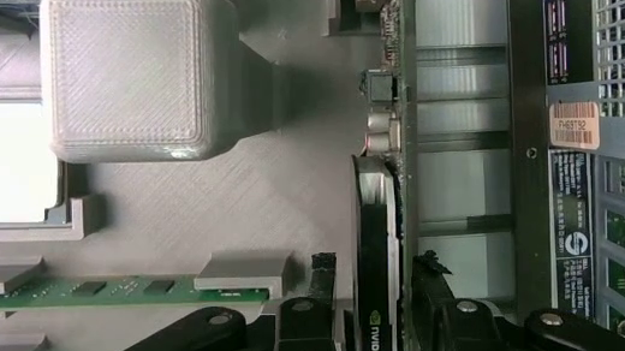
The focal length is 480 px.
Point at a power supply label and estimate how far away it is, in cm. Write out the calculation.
Pixel: (570, 166)
Endpoints: (552, 234), (592, 233)
Apparent size = sqrt((592 - 552)^2 + (234 - 233)^2) = 40 px
Physical size ≈ 1.7 cm
Distance from the camera = focal length * physical size / apparent size = 480 * 1.7 / 40 = 20.4 cm
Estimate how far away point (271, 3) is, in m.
0.212
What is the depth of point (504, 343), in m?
0.087
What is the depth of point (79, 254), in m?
0.212
